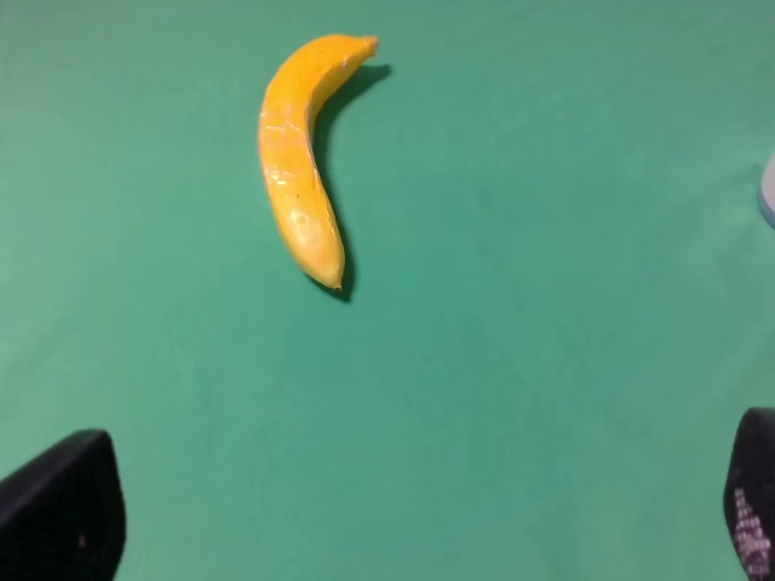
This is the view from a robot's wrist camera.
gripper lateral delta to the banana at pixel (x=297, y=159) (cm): left 5.5
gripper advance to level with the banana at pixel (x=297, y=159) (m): 0.303
